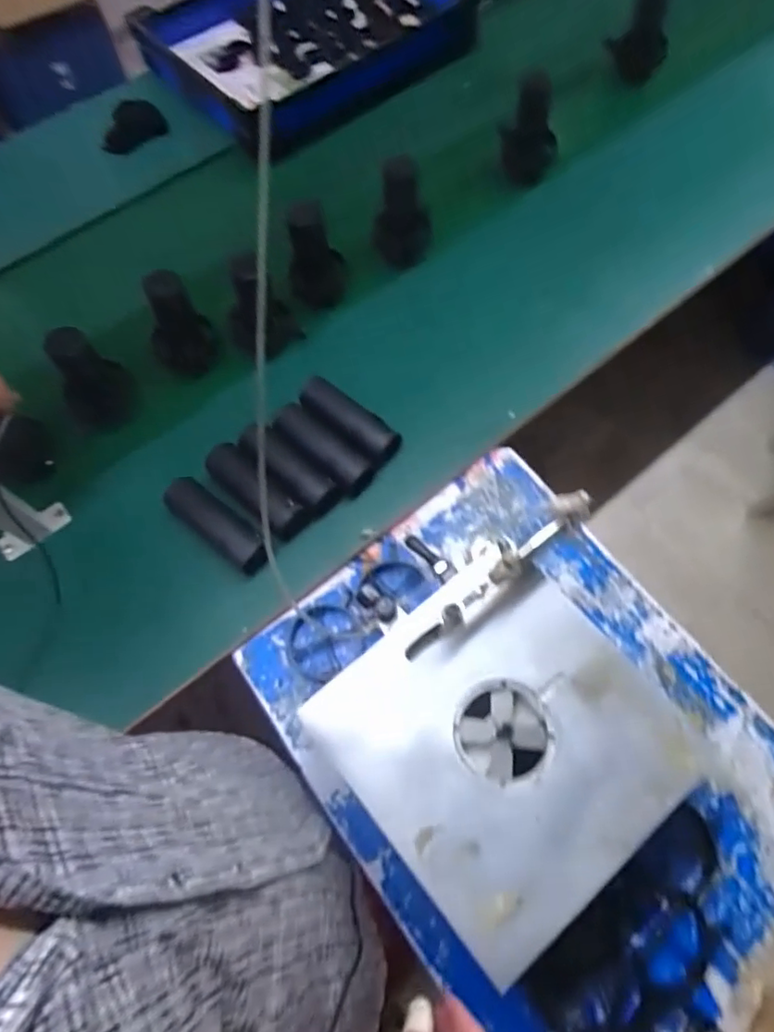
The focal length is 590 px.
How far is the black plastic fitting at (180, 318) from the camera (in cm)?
88.7
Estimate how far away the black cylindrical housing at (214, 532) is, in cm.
80.4
